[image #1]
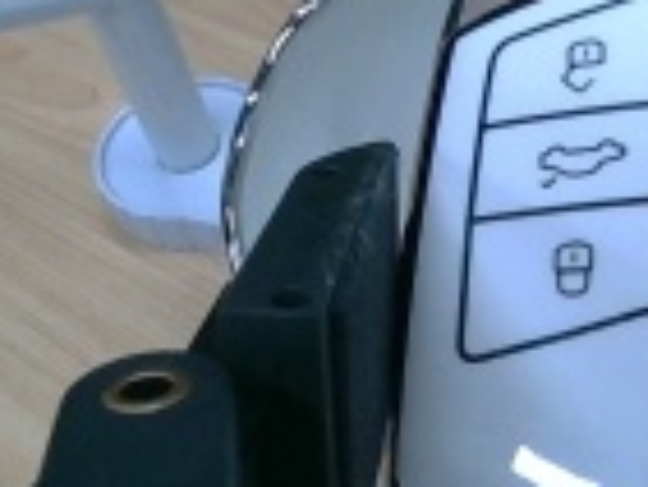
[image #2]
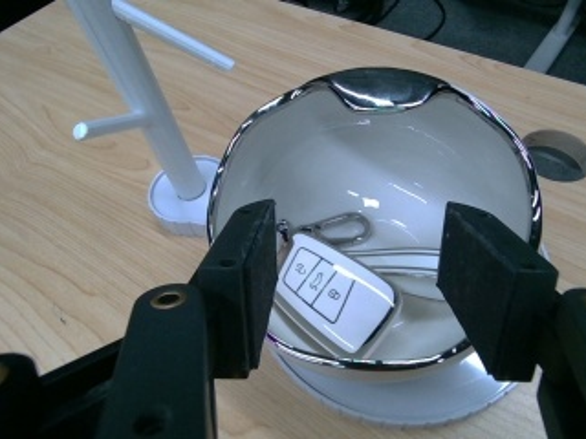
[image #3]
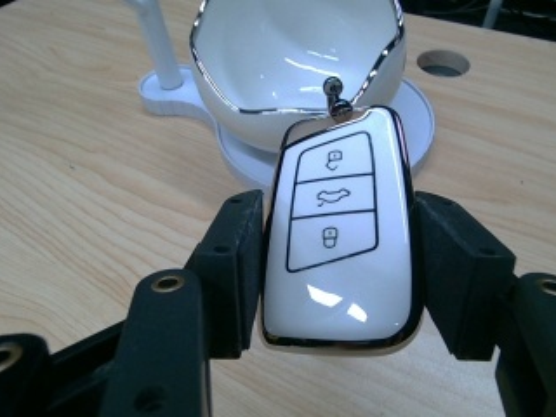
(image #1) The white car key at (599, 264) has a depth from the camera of 9 centimetres.
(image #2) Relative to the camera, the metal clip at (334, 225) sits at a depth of 22 centimetres.
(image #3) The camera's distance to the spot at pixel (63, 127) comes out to 34 centimetres.
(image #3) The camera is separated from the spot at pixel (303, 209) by 10 centimetres.
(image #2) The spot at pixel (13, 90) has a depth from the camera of 39 centimetres.
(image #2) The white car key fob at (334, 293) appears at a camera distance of 18 centimetres.
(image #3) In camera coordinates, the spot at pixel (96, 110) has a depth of 35 centimetres.
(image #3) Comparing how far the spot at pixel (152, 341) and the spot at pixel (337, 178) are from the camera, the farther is the spot at pixel (337, 178).
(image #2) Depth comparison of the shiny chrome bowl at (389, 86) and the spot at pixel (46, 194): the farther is the spot at pixel (46, 194).
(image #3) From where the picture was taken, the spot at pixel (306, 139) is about 12 centimetres away.
